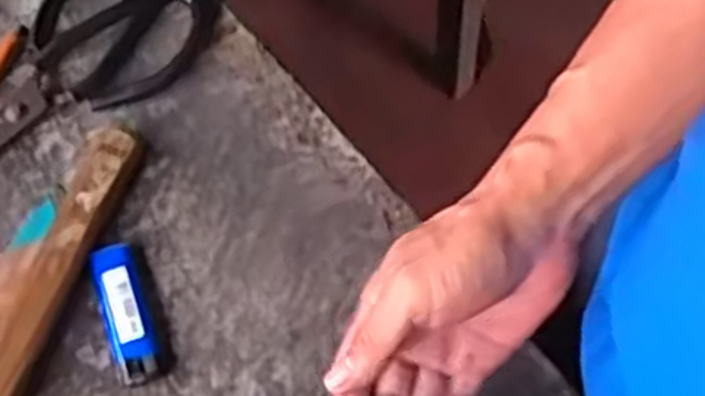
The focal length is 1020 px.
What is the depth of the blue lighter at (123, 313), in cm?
55.6
